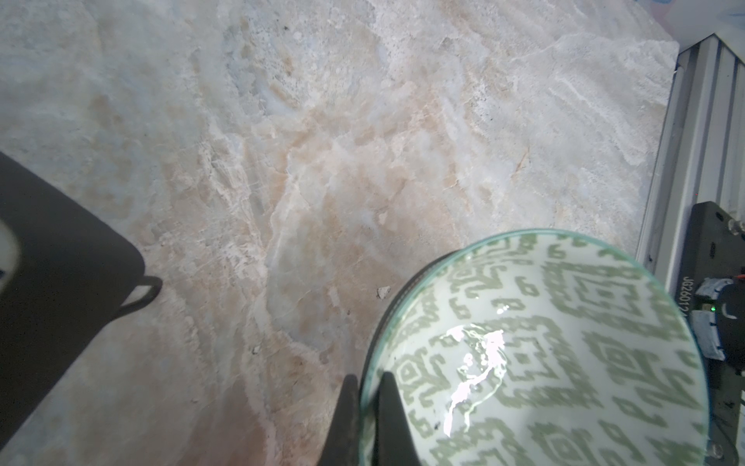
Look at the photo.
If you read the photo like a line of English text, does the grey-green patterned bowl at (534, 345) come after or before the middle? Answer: after
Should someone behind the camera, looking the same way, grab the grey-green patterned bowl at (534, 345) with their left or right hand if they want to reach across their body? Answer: left
